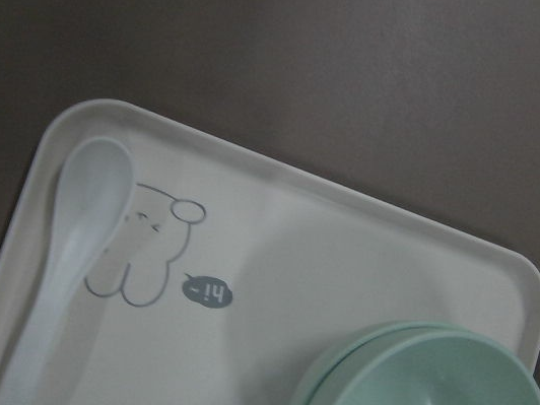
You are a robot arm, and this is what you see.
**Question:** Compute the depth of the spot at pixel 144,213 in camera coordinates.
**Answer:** The spot at pixel 144,213 sits about 25.4 cm away.

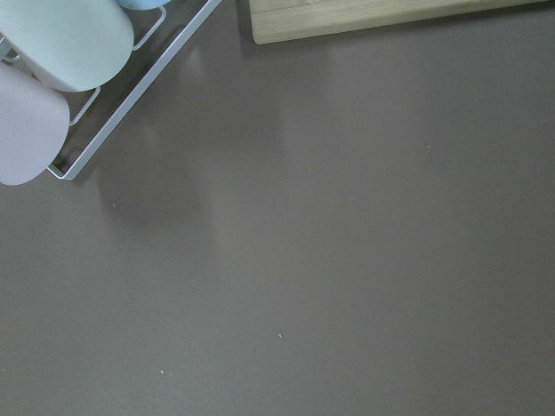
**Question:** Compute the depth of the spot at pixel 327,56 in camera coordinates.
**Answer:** The spot at pixel 327,56 sits about 35.5 cm away.

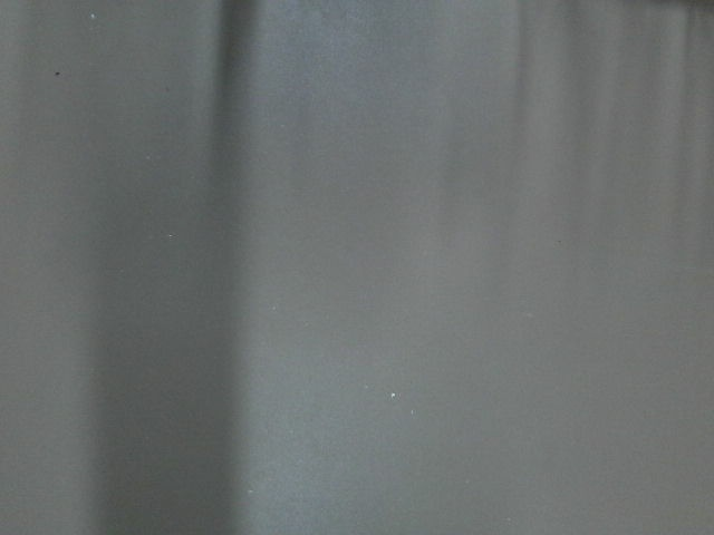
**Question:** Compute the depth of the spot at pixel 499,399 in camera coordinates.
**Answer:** The spot at pixel 499,399 sits about 35.9 cm away.

